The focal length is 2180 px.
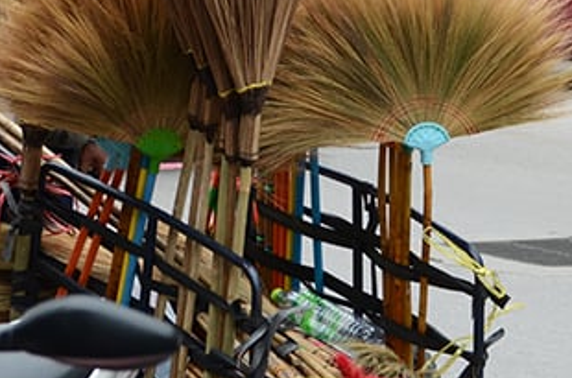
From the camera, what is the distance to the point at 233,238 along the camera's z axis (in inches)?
161

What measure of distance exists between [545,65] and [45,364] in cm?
193

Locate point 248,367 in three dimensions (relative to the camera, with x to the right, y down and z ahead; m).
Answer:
(-0.07, 0.33, 4.03)

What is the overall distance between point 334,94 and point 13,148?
77 centimetres

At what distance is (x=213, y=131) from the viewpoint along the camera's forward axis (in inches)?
164

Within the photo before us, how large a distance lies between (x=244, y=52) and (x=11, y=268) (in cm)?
75

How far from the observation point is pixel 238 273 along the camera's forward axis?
4.13 m

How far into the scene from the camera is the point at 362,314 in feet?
14.8

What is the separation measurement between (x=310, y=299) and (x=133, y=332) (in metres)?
2.20

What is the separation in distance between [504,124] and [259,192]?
587 millimetres

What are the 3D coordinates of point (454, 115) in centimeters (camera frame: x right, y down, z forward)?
(33, -14, 429)

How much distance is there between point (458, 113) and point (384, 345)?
1.65 ft

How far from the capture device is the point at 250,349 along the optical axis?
13.2 ft

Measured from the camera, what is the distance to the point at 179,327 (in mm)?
4138

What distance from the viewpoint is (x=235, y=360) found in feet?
13.2

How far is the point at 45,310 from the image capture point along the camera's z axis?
222cm

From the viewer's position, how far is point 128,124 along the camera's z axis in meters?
4.21

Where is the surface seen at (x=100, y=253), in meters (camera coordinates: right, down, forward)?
(-0.38, 0.13, 4.47)
